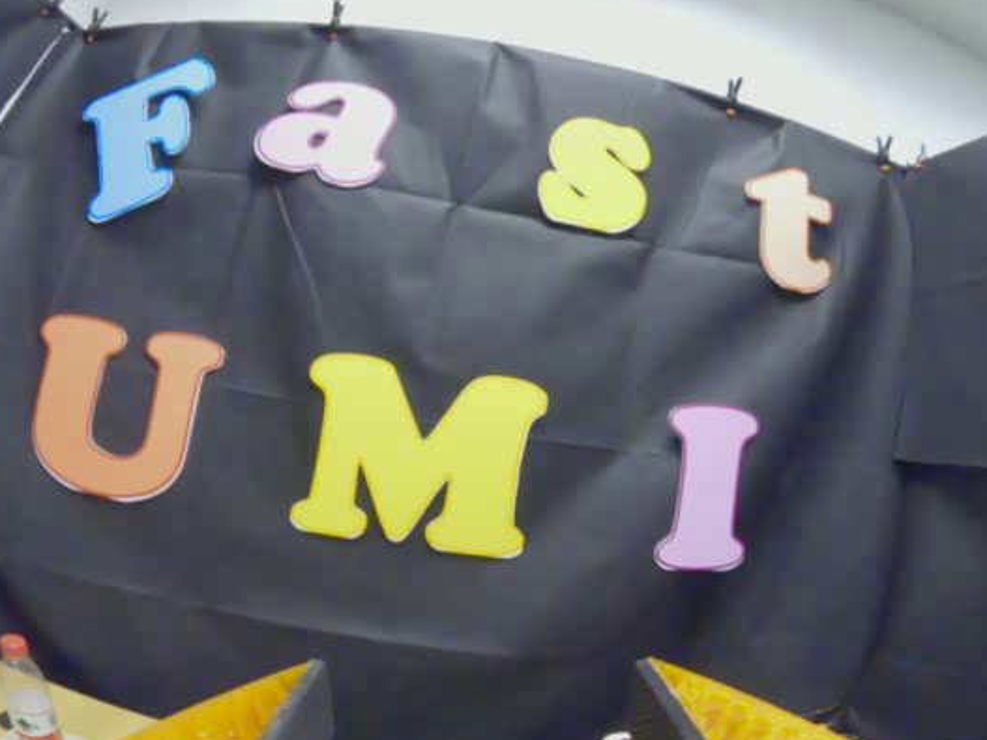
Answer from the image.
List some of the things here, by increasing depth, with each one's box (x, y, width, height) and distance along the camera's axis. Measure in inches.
orange letter: [32, 315, 193, 187]; 30.2 in
blue letter: [82, 56, 135, 167]; 32.3 in
yellow letter: [290, 354, 259, 204]; 33.3 in
pink letter: [255, 82, 140, 105]; 34.7 in
pink letter: [656, 405, 103, 166]; 35.5 in
yellow letter: [538, 116, 114, 118]; 36.9 in
orange letter: [745, 169, 87, 125]; 38.2 in

